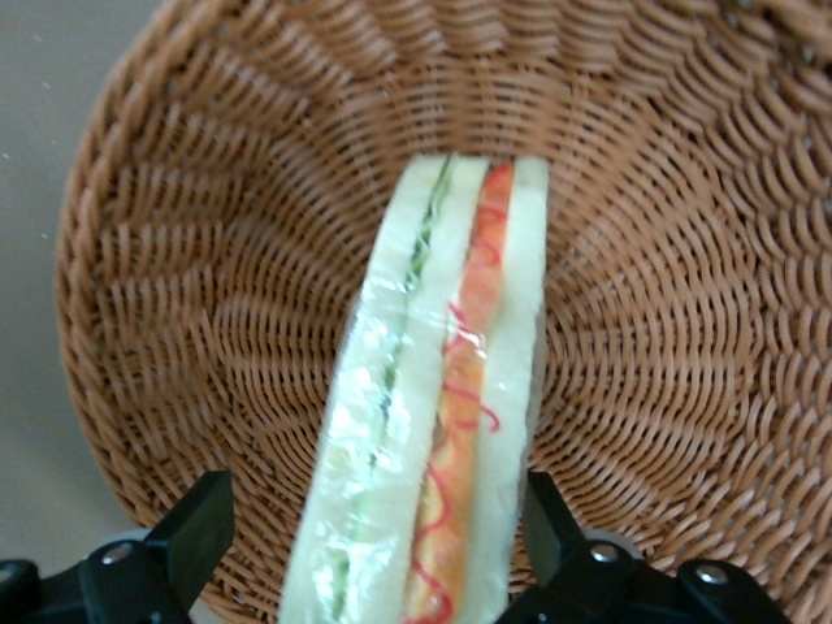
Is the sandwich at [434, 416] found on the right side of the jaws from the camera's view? Yes
